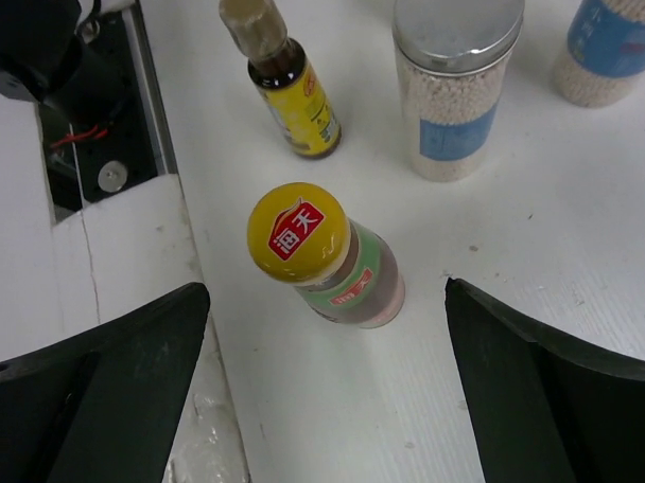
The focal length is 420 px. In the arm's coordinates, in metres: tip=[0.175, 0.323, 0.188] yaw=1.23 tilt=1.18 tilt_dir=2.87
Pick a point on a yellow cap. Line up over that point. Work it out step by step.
Yellow cap: at (299, 225)
Going straight down, the gripper lands at: (325, 290)
Offset right in the picture: about -0.002 m
Offset up in the picture: about 0.015 m
Picture right, in the arm's axes = (cos(yaw), sin(yaw)) = (cos(1.23), sin(1.23)) = (0.334, 0.942)
Picture up, in the arm's axes = (-sin(yaw), cos(yaw)) = (-0.942, 0.334)
Move = offset right * picture right + offset up * picture up = -0.002 * (0.334, 0.942) + 0.015 * (-0.942, 0.334) = (-0.015, 0.003) m
New position = tip + move = (0.175, 0.323) + (-0.015, 0.003) = (0.160, 0.326) m
Distance to move = sqrt((-0.015)^2 + 0.003^2) = 0.015 m
Already lined up (within 0.02 m)? 0.015 < 0.02, so yes
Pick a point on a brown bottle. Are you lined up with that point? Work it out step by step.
Brown bottle: at (280, 69)
Going straight down, the gripper lands at: (325, 290)
Offset right in the picture: about -0.037 m
Offset up in the picture: about 0.135 m
Picture right, in the arm's axes = (cos(yaw), sin(yaw)) = (cos(1.23), sin(1.23)) = (0.334, 0.942)
Picture up, in the arm's axes = (-sin(yaw), cos(yaw)) = (-0.942, 0.334)
Move = offset right * picture right + offset up * picture up = -0.037 * (0.334, 0.942) + 0.135 * (-0.942, 0.334) = (-0.140, 0.010) m
New position = tip + move = (0.175, 0.323) + (-0.140, 0.010) = (0.035, 0.333) m
Distance to move = sqrt((-0.140)^2 + 0.010^2) = 0.140 m
Lined up (within 0.02 m)? 0.140 >= 0.02, so no
